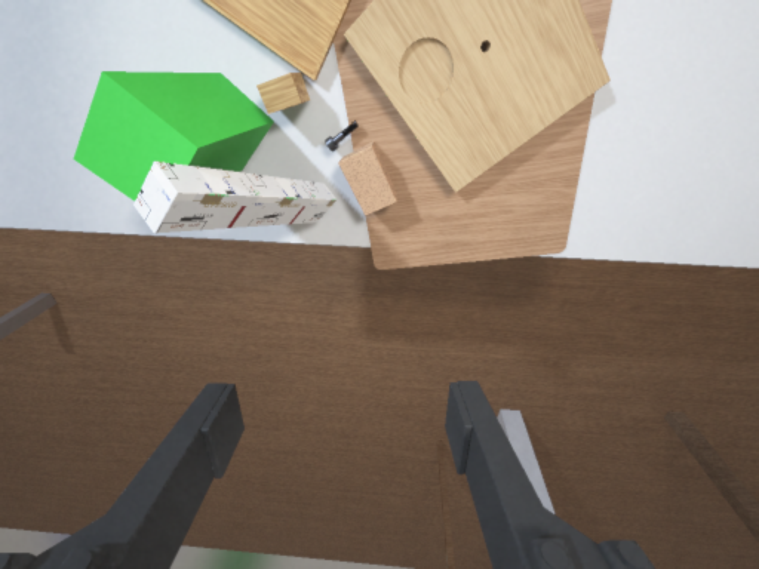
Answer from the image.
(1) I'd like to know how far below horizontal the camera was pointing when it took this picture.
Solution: Approx. 56 degrees.
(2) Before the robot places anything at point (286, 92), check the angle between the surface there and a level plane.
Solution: Approx. 1 degree.
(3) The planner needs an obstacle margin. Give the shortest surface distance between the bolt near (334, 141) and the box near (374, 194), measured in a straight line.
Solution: Approx. 1 cm.
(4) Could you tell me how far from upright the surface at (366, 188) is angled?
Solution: Approx. 90 degrees.
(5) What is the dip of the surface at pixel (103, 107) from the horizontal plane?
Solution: Approx. 0 degrees.
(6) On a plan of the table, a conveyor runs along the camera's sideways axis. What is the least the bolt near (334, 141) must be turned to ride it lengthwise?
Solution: Approx. 36 degrees.
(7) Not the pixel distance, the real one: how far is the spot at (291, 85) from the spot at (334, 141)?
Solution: Approx. 7 cm.
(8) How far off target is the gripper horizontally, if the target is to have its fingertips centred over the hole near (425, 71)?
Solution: Approx. 11 cm.
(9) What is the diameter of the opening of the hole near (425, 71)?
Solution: Approx. 5 cm.
